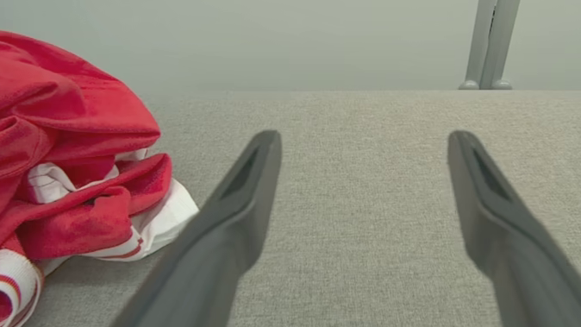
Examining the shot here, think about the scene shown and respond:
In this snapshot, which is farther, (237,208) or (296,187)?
(296,187)

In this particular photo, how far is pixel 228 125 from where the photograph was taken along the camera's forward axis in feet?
1.373

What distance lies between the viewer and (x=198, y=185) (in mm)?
346

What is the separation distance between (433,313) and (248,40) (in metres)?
0.603

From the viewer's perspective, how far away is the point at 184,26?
73.1cm

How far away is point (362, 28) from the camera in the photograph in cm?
71.2

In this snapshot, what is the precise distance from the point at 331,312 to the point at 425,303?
0.181 feet

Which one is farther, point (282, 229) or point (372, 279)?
point (282, 229)

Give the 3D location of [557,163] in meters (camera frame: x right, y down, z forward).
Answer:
(0.226, 0.001, 0.334)

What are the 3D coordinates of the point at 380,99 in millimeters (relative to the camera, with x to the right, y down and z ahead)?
(99, -70, 451)

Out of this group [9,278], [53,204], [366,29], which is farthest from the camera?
[366,29]

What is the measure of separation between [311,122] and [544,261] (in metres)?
0.352

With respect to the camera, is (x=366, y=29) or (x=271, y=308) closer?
(x=271, y=308)

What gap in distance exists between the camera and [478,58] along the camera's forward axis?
0.731 meters

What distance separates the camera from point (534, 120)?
396 mm

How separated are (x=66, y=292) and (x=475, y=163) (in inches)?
10.59

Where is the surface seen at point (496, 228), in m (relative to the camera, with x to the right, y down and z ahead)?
(0.038, 0.012, 0.075)

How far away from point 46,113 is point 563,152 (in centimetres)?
38.8

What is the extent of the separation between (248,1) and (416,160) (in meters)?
0.475

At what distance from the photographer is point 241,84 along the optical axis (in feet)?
2.599

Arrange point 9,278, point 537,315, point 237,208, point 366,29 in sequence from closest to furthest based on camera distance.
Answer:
1. point 537,315
2. point 237,208
3. point 9,278
4. point 366,29

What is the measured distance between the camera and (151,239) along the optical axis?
0.276 meters

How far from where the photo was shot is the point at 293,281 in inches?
10.53
